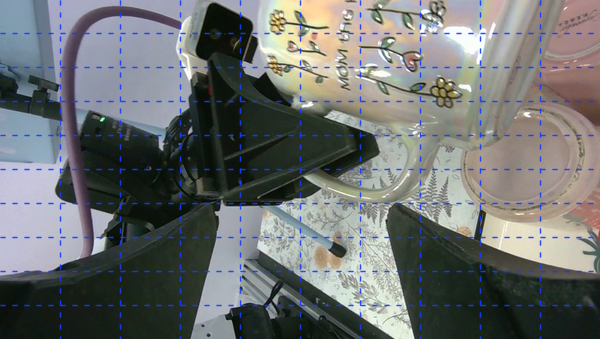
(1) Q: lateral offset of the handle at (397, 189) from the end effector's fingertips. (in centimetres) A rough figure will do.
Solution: right: 4 centimeters
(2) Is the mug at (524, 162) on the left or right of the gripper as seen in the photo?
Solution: right
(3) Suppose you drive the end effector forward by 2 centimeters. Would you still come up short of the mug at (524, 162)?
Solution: yes
